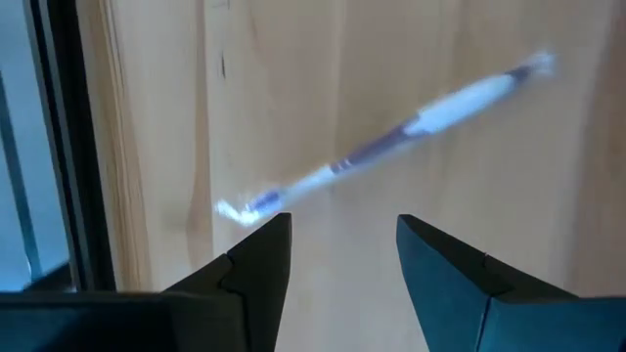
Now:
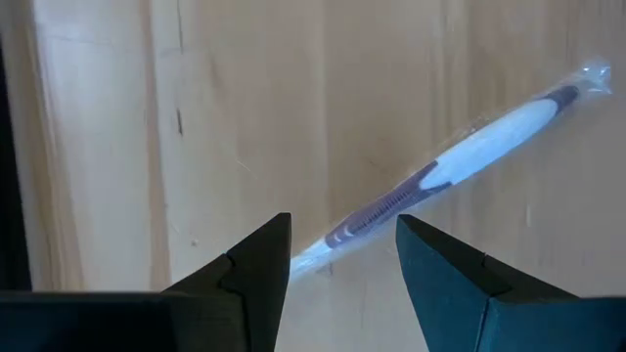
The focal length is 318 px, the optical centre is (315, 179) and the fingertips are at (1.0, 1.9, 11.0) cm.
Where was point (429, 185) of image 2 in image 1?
[412, 132]
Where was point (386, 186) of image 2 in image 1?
[381, 129]
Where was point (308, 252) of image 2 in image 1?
[317, 174]
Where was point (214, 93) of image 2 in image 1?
[253, 44]
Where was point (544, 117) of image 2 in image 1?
[503, 89]
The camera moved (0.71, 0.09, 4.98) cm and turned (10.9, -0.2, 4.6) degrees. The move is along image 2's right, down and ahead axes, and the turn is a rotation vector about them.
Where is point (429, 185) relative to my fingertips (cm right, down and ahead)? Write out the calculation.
Match in image 1: (412, 132)
Lens distortion: small
With the camera's turn undone = (412, 132) rotated by (-10.9, 0.2, -4.6) degrees = (410, 185)
Shift in x = 410 - 429 = -19 px
Pixels from centre = 410 - 315 = 95 px
Depth = (focal length · move right - pixels from centre · move ahead) / shift = (318 · 0.71 - 95 · 4.98) / (-19) = (225.78 - 473.1) / (-19) = -247.32 / (-19) = 13.0 cm
Right of the camera = (x - centre x) · depth / focal length = (429 - 315) · 13.0 / 318 = 4.7 cm
Down from the camera = (y - centre y) · depth / focal length = (185 - 179) · 13.0 / 318 = 0.2 cm
Offset = (right, down, depth) - fingertips = (4.7, 0.2, 13.0) - (1.0, 1.9, 11.0) = (3.7, -1.7, 2.0) cm
Would closing now pinch that exact spot? no
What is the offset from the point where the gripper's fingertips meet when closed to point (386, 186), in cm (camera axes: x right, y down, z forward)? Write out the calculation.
Match in image 1: (381, 129)
Lens distortion: small
With the camera's turn undone = (381, 129) rotated by (-10.9, 0.2, -4.6) degrees = (380, 185)
Shift in x = 380 - 386 = -6 px, too small to triangulate
Estimated depth ≈ 14.2 cm
Right of the camera = (x - centre x) · depth / focal length = (386 - 315) · 14.2 / 318 = 3.2 cm
Down from the camera = (y - centre y) · depth / focal length = (186 - 179) · 14.2 / 318 = 0.3 cm
Offset = (right, down, depth) - fingertips = (3.2, 0.3, 14.2) - (1.0, 1.9, 11.0) = (2.2, -1.6, 3.2) cm
Would closing now pinch that exact spot? no
